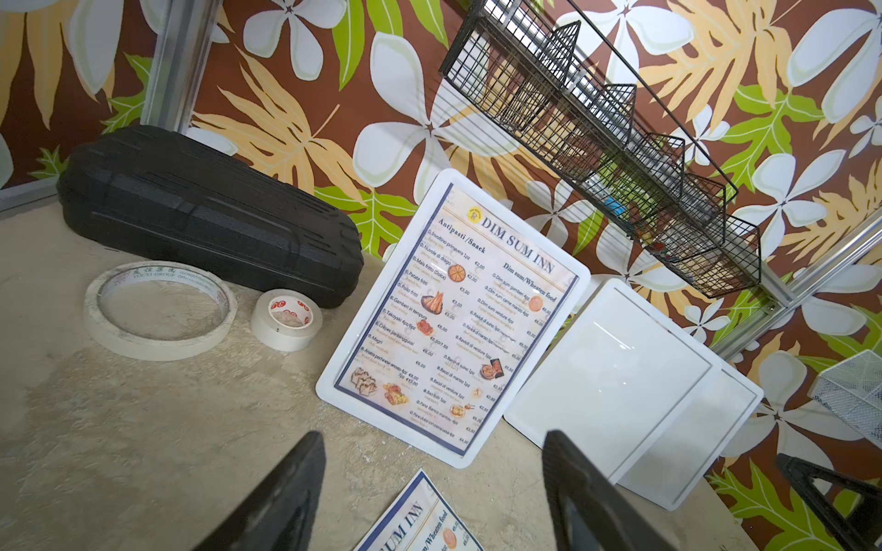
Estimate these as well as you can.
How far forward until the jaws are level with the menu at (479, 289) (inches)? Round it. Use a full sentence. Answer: For the fingertips to be even with the menu at (479, 289), the arm must advance 7 in.
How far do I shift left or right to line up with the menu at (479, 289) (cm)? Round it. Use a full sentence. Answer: With respect to the gripper tips, the lateral displacement of the menu at (479, 289) is 4 cm right.
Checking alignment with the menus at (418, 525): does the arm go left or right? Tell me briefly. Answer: The menus at (418, 525) lies to the gripper's left.
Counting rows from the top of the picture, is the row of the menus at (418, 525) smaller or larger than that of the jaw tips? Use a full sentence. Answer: The row number is larger for the menus at (418, 525).
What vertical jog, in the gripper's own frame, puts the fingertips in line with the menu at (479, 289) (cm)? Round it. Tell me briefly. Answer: You'd move 5 cm down.
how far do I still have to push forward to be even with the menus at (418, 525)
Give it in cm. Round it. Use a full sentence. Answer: The approach depth from the fingertips to the menus at (418, 525) is about 7 cm.
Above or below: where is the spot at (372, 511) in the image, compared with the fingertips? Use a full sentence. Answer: The spot at (372, 511) appears below the fingertips in the image.
